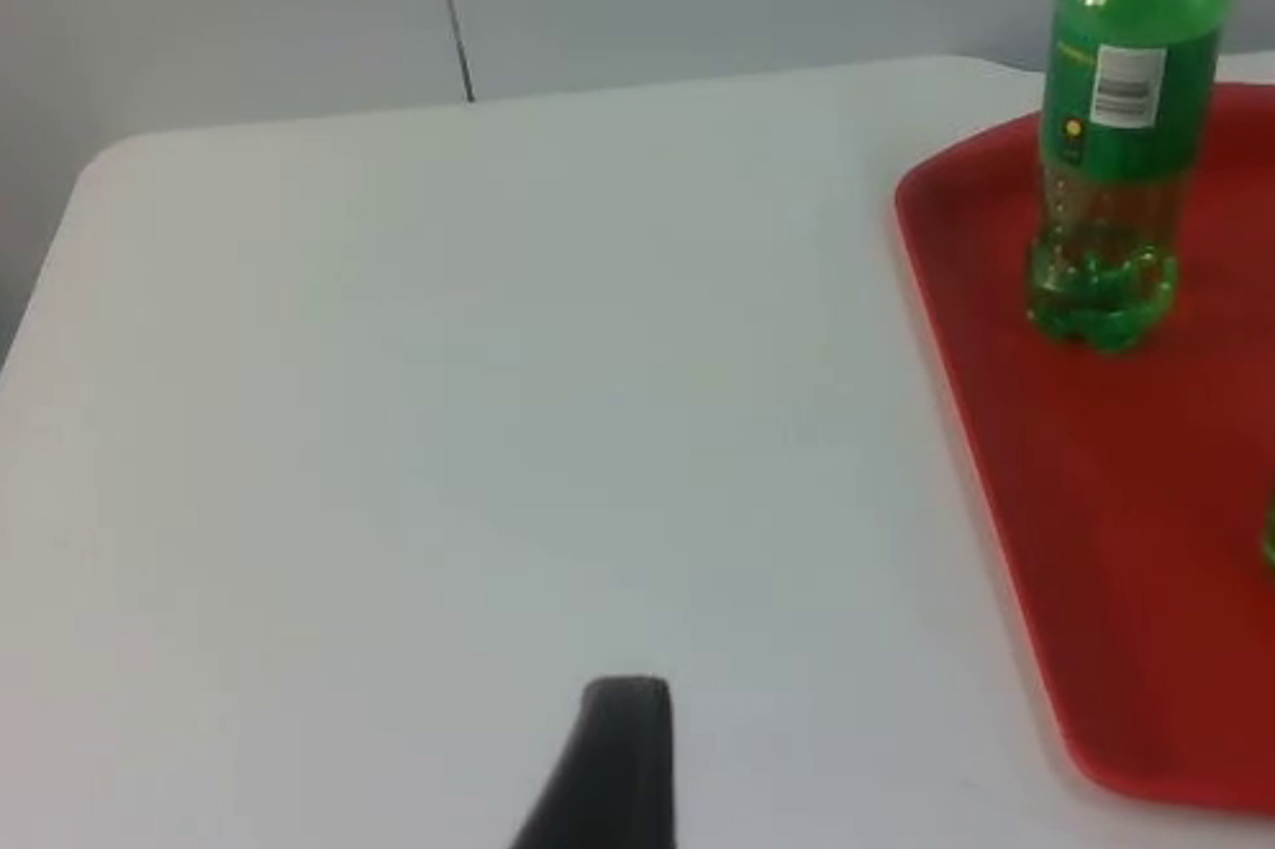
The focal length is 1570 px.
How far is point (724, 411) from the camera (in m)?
0.666
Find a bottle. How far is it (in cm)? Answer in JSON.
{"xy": [1140, 1], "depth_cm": 55.9}
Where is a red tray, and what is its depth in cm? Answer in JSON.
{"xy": [1204, 688], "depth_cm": 54.0}
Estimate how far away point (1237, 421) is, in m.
0.631
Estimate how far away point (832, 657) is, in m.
0.567
